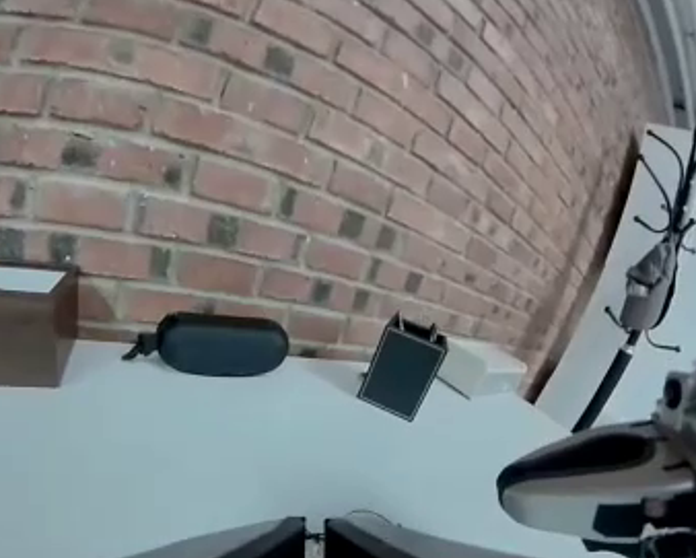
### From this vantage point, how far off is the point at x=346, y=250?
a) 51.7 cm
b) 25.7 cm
a) 51.7 cm

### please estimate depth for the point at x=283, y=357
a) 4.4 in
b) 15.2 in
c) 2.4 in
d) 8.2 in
b) 15.2 in

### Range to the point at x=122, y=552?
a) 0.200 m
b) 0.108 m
b) 0.108 m

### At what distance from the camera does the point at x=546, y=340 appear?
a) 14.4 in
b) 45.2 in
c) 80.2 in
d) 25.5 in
b) 45.2 in

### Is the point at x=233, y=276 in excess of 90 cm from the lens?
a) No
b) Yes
a) No

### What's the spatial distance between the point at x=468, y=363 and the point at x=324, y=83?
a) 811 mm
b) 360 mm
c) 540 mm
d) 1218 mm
c) 540 mm

